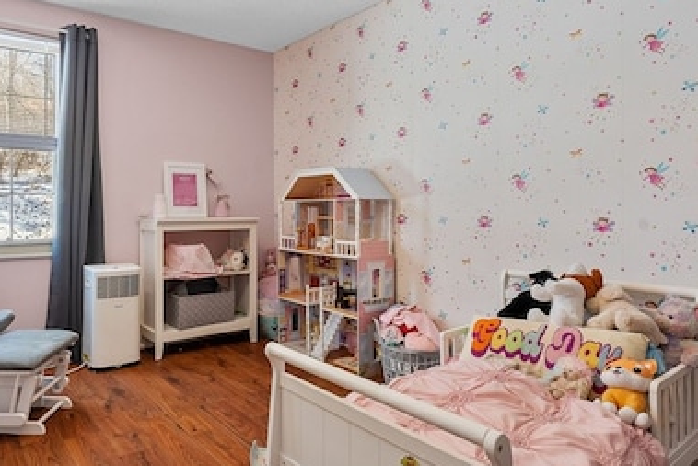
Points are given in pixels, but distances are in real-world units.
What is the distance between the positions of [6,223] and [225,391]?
1.83m

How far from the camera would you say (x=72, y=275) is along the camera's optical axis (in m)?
2.99

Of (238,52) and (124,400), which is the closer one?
(124,400)

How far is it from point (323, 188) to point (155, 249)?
1.29m

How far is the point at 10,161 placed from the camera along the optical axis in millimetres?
2869

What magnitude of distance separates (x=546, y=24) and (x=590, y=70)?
13.3 inches

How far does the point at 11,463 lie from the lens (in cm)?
182

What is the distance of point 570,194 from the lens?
2565mm

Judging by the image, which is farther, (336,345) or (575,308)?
(336,345)

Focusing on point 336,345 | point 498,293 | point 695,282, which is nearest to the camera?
point 695,282

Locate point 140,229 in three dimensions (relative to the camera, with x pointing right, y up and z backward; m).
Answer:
(-1.57, 0.03, -3.41)

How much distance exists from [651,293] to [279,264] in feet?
7.66

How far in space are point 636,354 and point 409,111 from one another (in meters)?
1.83

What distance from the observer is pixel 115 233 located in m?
3.29

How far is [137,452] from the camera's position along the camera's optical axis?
2.02m

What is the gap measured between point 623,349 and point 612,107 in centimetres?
108

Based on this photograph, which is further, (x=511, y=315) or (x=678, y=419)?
(x=511, y=315)

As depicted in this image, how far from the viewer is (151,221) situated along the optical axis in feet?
10.7

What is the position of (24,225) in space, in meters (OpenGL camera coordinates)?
(-2.20, 0.05, -2.94)

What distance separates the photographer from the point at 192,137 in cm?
368

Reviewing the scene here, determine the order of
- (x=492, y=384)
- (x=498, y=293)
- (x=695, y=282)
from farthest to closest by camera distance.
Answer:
1. (x=498, y=293)
2. (x=695, y=282)
3. (x=492, y=384)

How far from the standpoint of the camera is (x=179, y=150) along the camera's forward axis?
11.8ft

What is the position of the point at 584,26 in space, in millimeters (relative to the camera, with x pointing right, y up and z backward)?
(1052, 963, -2485)
